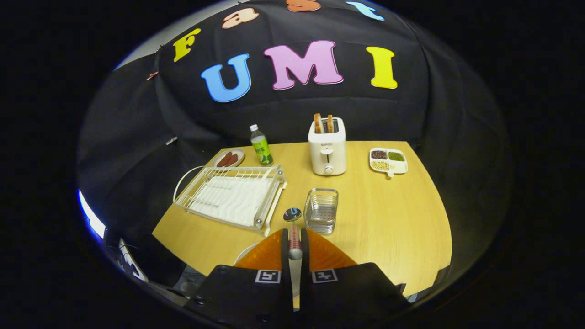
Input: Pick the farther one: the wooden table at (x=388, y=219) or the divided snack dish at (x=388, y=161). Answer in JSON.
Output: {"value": "divided snack dish"}
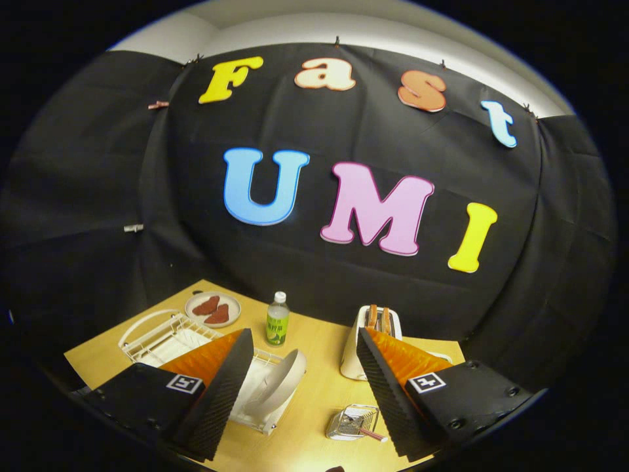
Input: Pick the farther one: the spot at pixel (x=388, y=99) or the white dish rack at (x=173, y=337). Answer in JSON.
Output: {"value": "spot at pixel (x=388, y=99)"}
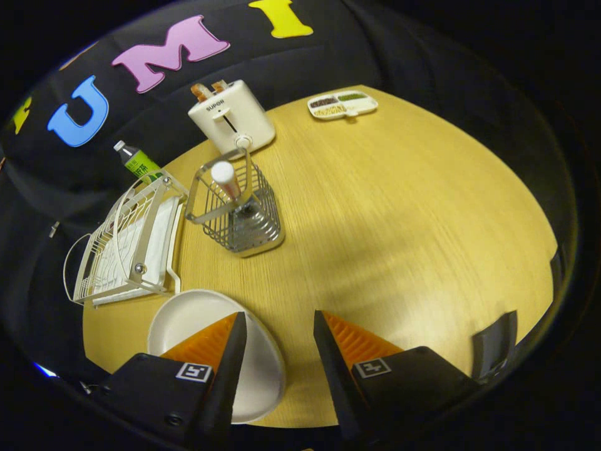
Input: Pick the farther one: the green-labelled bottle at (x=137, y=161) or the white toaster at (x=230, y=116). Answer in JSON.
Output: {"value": "green-labelled bottle"}
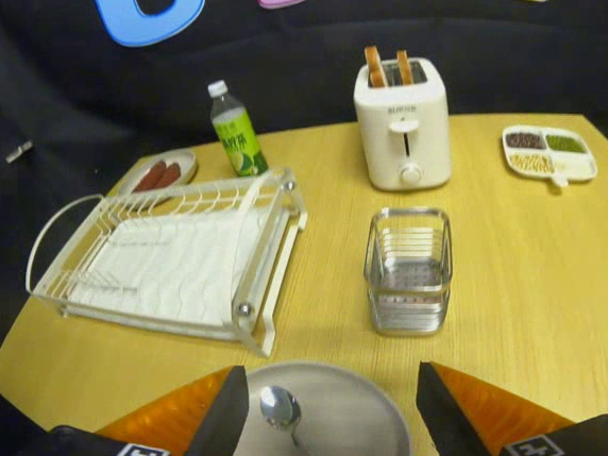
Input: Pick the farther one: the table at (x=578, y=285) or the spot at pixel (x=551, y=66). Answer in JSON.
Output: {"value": "spot at pixel (x=551, y=66)"}
